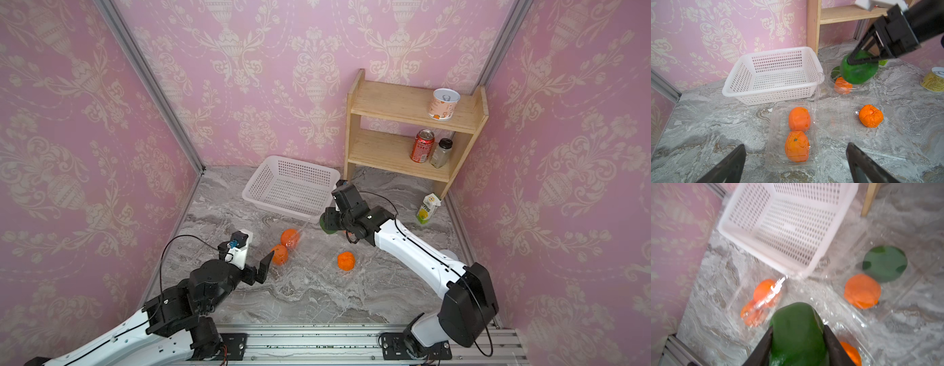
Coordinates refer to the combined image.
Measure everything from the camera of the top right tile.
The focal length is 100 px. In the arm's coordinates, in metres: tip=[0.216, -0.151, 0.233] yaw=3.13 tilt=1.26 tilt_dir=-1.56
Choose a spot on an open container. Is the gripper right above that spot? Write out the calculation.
Open container: pixel (771, 142)
Where the gripper would land: (801, 181)
Error right in the image ≈ -0.090 m
Error up in the image ≈ 0.089 m
Image right, in the arm's axes = (cos(yaw), sin(yaw)) = (cos(3.13), sin(3.13)) = (-1.000, 0.012)
Image up, in the arm's axes = (-sin(yaw), cos(yaw)) = (-0.012, -1.000)
Move = error right × image right + error up × image up = -0.090 × (-1.000, 0.012) + 0.089 × (-0.012, -1.000) = (0.089, -0.090) m
Target = tip + move = (0.216, -0.151) + (0.089, -0.090) = (0.305, -0.241) m
Length of the move = √(0.089² + (-0.090)²) = 0.127 m
Lined up (within 0.02 m)? 0.127 ≥ 0.02, so no
